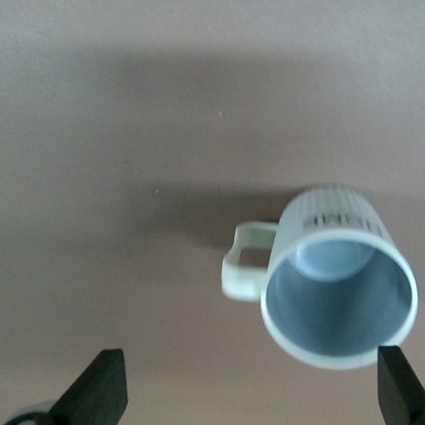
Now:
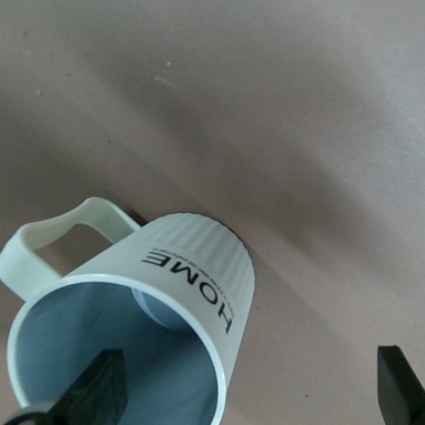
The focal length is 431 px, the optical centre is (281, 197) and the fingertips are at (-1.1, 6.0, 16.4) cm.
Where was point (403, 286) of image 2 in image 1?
out of view
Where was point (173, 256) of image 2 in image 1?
[317, 214]
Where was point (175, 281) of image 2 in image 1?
[331, 224]
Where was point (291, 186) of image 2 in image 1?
[349, 128]
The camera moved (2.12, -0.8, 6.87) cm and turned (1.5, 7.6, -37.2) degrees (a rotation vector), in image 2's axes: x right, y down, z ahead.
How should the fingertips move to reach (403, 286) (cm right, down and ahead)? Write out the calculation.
In image 1: out of view, so can't triangulate
Estimated depth ≈ 23.0 cm
Right of the camera = (x - centre x) × depth / focal length = (403 - 281) × 23.0 / 431 = 6.5 cm
Down from the camera = (y - centre y) × depth / focal length = (286 - 197) × 23.0 / 431 = 4.7 cm
From the fingertips = (right, down, depth) - fingertips = (6.5, 4.7, 23.0) - (-1.1, 6.0, 16.4) = (7.6, -1.3, 6.6) cm
Would the fingertips close on that exact spot? no
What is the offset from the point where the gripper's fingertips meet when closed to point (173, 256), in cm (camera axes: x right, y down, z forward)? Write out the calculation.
In image 1: (317, 214)
Lens distortion: small
Corrected for the turn = (317, 214) rotated by (-1.5, -7.6, 37.2) degrees = (242, 225)
Disparity in x = 242 - 173 = 69 px
Pixels from centre = 242 - 281 = -39 px
Depth = (focal length × move right - pixels from centre × move ahead) / disparity = (431 × 2.12 - (-39) × 6.87) / 69 = (913.72 - (-267.93)) / 69 = 1181.65 / 69 = 17.1 cm
Right of the camera = (x - centre x) × depth / focal length = (173 - 281) × 17.1 / 431 = -4.3 cm
Down from the camera = (y - centre y) × depth / focal length = (256 - 197) × 17.1 / 431 = 2.3 cm
From the fingertips = (right, down, depth) - fingertips = (-4.3, 2.3, 17.1) - (-1.1, 6.0, 16.4) = (-3.2, -3.7, 0.7) cm
Would the fingertips close on that exact spot? no
